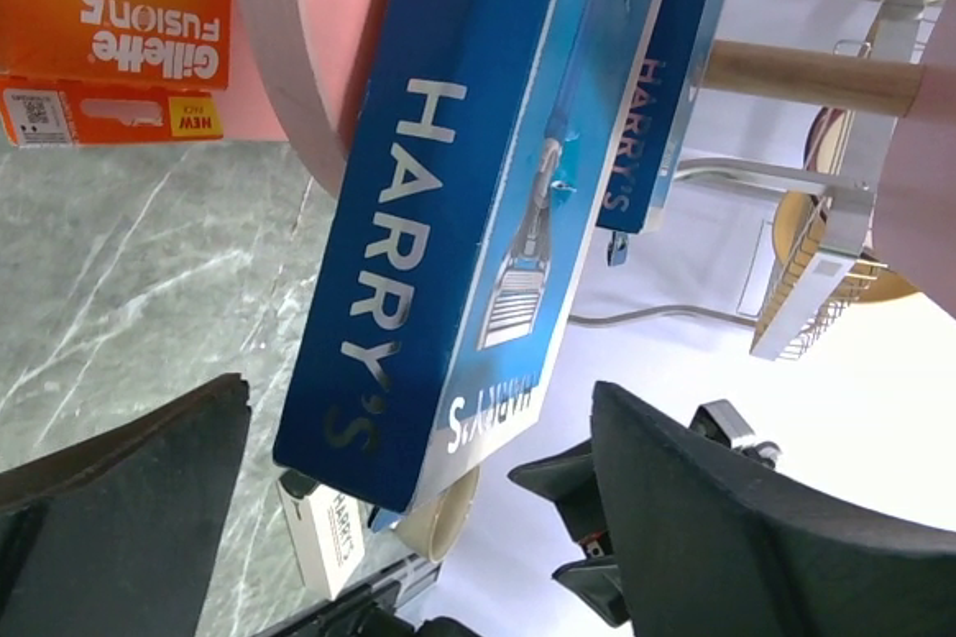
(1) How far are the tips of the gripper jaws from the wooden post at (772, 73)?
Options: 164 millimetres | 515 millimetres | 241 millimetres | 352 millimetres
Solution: 352 millimetres
